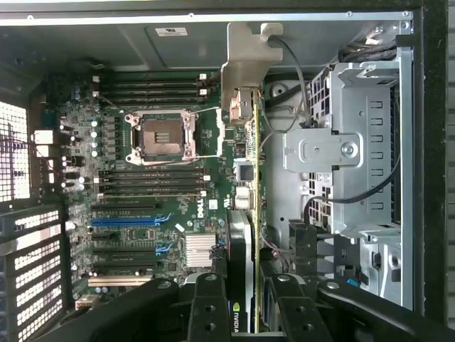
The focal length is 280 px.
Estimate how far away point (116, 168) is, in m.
0.390
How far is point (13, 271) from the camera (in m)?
0.296
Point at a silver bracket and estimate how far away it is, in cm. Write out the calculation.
Location: (311, 149)
Edge pixels: (283, 150), (359, 150)
Size in pixels = 359 - 283 = 76 px
Actual size: about 8.6 cm
Depth = focal length * actual size / size in pixels = 280 * 8.6 / 76 = 31.7 cm
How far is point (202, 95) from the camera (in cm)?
37.5
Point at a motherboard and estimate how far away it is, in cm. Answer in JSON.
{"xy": [155, 165], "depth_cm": 38.9}
